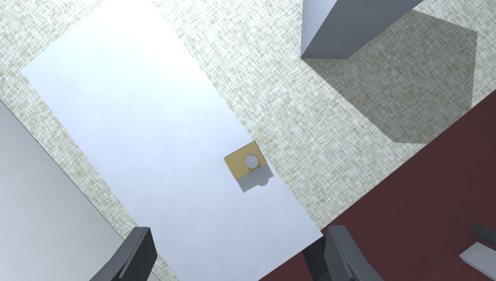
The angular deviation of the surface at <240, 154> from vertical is 90 degrees.
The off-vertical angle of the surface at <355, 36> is 0 degrees.
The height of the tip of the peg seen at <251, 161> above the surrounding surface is 1.2 cm.
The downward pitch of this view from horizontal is 86 degrees.
